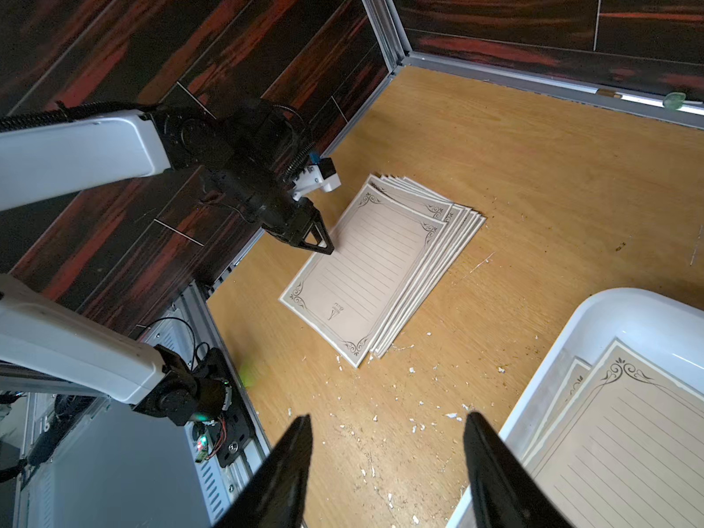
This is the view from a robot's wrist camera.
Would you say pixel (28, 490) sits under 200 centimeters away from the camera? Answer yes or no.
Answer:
Yes.
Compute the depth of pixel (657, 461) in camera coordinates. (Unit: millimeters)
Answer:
250 millimeters.
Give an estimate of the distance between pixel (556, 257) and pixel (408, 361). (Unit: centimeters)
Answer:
23.8 centimeters.
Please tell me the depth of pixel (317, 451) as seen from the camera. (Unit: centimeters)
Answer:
43.1 centimeters.
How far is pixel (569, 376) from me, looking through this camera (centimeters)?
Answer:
30.7 centimeters.
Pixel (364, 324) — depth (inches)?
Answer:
18.5 inches.
